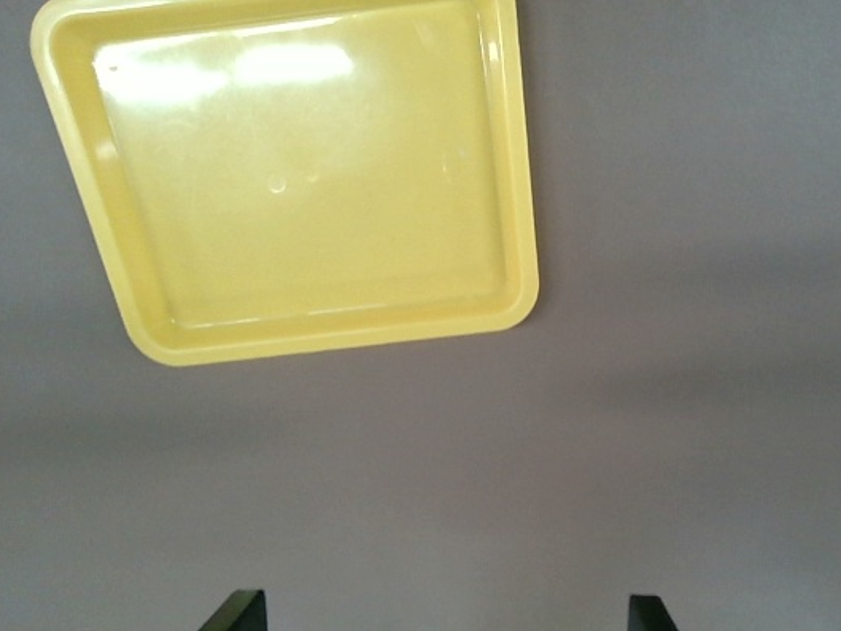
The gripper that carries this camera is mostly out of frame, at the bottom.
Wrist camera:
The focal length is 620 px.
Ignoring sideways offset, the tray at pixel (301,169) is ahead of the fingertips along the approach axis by 13.4 in.
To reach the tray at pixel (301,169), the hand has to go left.
